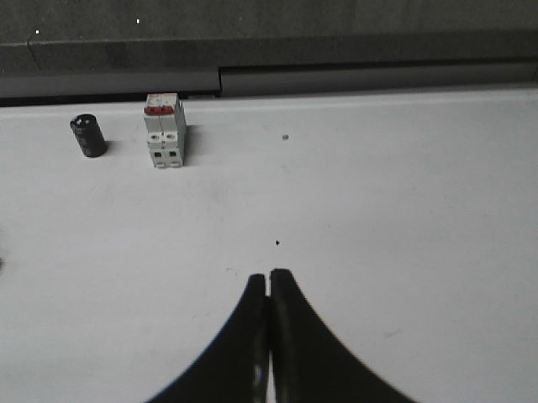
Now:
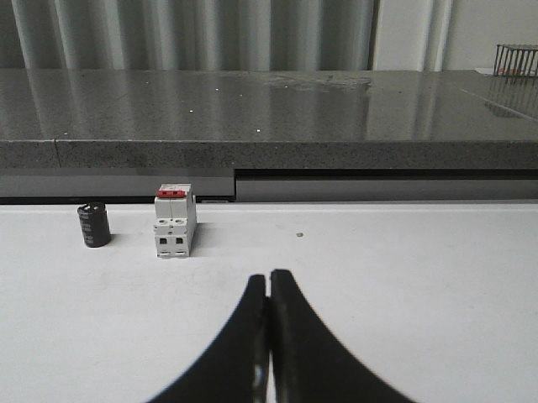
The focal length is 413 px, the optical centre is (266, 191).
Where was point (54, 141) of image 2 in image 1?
[27, 44]
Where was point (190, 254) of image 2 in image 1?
[184, 164]
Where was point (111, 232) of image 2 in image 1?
[105, 139]
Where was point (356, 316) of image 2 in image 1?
[332, 222]
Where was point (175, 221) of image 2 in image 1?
[166, 136]
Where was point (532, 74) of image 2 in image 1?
out of view
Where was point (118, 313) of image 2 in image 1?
[129, 227]
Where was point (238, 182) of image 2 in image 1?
[223, 77]
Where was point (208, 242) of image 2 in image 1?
[199, 149]
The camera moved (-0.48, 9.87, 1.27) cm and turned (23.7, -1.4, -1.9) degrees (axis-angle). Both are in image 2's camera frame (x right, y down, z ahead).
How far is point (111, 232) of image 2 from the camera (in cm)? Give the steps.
In image 1: (105, 139)
Lens distortion: small
With the camera's turn undone = (105, 139) rotated by (-23.7, 1.4, 1.9) degrees = (111, 308)
Parallax in y = 308 − 232 = 76 px
Pixels from centre = 308 − 191 = 117 px
Depth = (focal length × move down − pixels from centre × move ahead) ÷ parallax = (413 × 9.87 − 117 × 1.27) ÷ 76 = (4076.31 − 148.59) ÷ 76 = 3927.72 ÷ 76 = 51.7 cm
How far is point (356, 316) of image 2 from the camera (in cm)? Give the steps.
In image 1: (332, 222)
Lens distortion: small
With the camera's turn undone = (332, 222) rotated by (-23.7, 1.4, 1.9) degrees = (348, 414)
Parallax in y = 414 − 316 = 98 px
Pixels from centre = 414 − 191 = 223 px
Depth = (focal length × move down − pixels from centre × move ahead) ÷ parallax = (413 × 9.87 − 223 × 1.27) ÷ 98 = (4076.31 − 283.21) ÷ 98 = 3793.1 ÷ 98 = 38.7 cm
